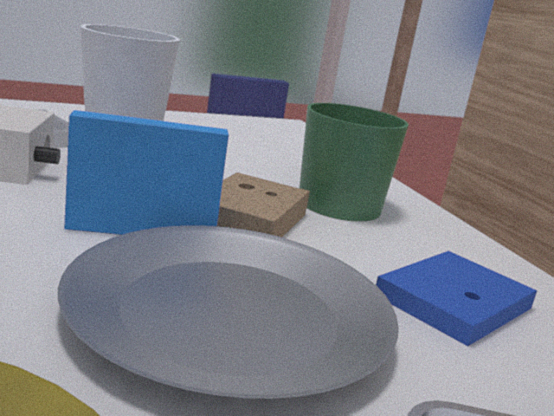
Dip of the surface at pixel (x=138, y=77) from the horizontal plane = 84 degrees
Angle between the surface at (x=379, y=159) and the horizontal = 86 degrees
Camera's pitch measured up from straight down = 70 degrees
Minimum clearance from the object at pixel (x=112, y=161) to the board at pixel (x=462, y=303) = 105 mm
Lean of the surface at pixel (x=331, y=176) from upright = 4 degrees
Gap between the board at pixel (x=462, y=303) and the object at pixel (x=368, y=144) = 79 mm
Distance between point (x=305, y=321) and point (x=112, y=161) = 150 mm
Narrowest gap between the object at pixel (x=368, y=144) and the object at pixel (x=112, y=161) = 97 mm
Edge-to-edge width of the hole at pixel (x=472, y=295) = 9 mm
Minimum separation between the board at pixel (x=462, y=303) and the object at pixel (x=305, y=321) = 11 mm
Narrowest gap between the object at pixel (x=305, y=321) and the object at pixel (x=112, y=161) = 5 mm
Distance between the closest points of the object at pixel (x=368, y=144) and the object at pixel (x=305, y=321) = 94 mm
